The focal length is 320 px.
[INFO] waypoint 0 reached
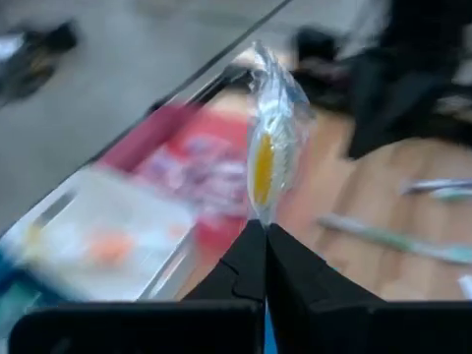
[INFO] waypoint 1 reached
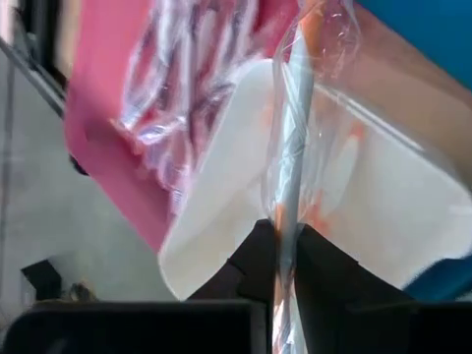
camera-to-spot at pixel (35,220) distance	289cm
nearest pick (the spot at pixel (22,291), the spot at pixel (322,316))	The spot at pixel (322,316)
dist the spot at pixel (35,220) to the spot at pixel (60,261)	46cm
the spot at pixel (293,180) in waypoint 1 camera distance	10cm
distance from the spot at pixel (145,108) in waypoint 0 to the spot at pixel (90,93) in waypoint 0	56cm
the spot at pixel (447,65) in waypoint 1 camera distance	18cm
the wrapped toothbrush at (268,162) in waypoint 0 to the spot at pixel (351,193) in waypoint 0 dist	40cm
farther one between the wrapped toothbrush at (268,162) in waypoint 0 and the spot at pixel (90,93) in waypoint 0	The spot at pixel (90,93) in waypoint 0
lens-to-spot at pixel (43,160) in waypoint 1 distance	253cm
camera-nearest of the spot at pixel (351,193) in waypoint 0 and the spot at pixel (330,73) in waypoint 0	The spot at pixel (330,73) in waypoint 0
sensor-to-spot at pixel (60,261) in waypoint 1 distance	277cm
